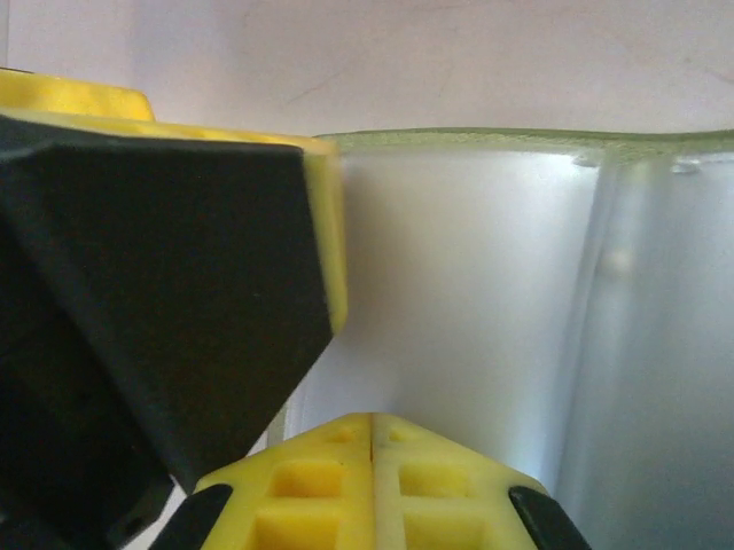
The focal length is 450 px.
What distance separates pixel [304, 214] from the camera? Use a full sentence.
From where the picture was taken, pixel [304, 214] is about 6.9 centimetres away.
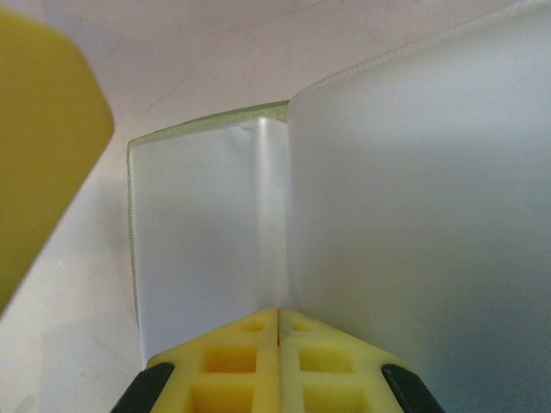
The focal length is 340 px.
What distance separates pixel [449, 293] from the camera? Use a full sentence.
From where the picture was taken, pixel [449, 293] is about 7.1 centimetres away.
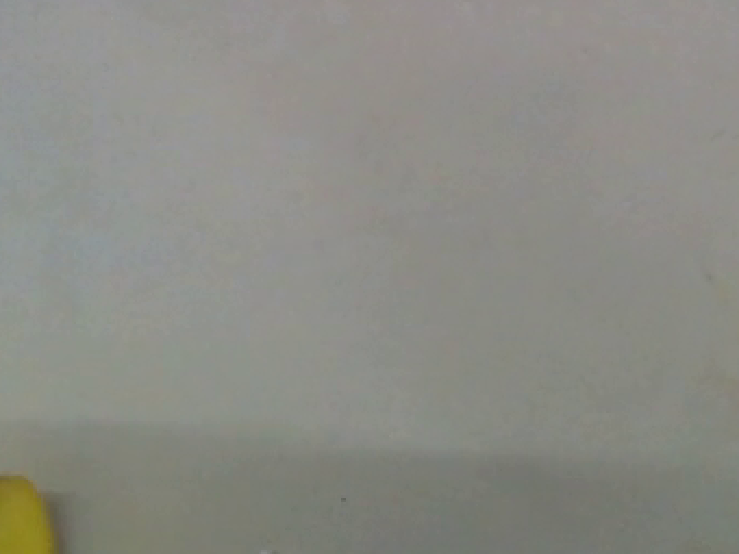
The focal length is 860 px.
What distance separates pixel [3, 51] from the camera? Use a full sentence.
From where the picture was taken, pixel [3, 51] is about 10.0 centimetres away.
